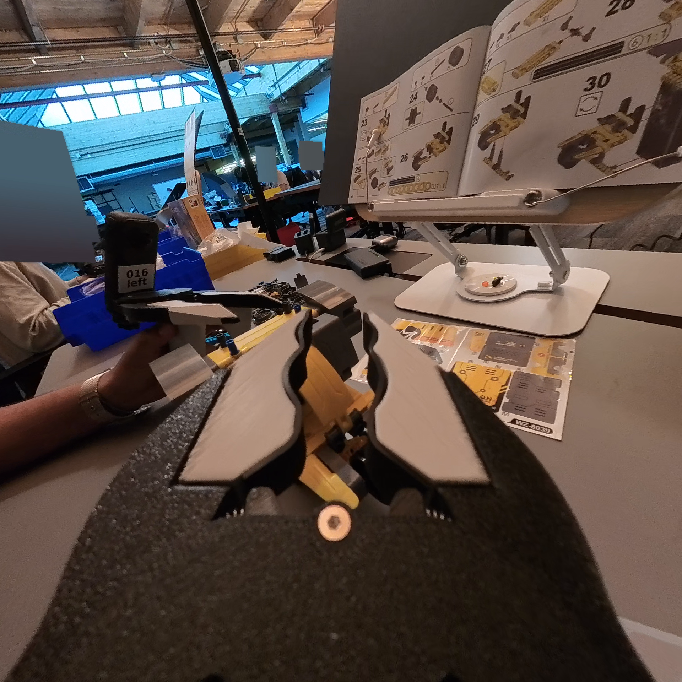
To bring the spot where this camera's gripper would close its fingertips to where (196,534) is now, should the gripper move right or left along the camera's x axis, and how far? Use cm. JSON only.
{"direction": "left", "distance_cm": 2.6}

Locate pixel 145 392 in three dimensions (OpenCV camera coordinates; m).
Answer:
(-0.221, 0.058, 0.323)

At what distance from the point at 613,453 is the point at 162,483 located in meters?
0.253

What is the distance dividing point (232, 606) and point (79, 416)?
397mm

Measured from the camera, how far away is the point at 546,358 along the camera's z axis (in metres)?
0.268

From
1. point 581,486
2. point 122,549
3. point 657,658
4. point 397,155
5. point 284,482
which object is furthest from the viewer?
point 397,155

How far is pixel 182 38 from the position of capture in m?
4.630

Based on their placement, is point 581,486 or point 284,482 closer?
point 284,482

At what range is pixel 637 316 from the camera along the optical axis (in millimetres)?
283

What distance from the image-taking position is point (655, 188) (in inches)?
6.90

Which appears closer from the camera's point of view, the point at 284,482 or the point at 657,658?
the point at 284,482

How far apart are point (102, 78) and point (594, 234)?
6913 mm

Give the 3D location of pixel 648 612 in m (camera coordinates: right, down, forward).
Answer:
(0.138, 0.122, 0.128)

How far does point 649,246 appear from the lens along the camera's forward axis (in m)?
1.780

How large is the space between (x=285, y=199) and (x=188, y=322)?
3.321 m

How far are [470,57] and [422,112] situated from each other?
0.055m

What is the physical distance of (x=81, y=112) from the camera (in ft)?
15.506

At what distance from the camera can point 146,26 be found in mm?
4291

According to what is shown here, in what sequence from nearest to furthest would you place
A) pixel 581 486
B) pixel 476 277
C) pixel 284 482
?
pixel 284 482
pixel 581 486
pixel 476 277

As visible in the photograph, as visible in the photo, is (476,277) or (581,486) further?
(476,277)

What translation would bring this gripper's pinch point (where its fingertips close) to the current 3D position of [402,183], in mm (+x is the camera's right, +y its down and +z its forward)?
(69, -164, 171)

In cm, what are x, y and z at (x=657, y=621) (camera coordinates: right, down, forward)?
(13.9, 12.3, 12.6)

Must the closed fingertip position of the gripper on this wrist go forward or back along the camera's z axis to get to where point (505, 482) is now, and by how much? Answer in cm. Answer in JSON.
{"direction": "back", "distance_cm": 9.0}

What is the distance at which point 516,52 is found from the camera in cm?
21.3

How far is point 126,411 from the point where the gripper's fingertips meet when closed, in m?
0.321

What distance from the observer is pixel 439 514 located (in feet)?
0.210
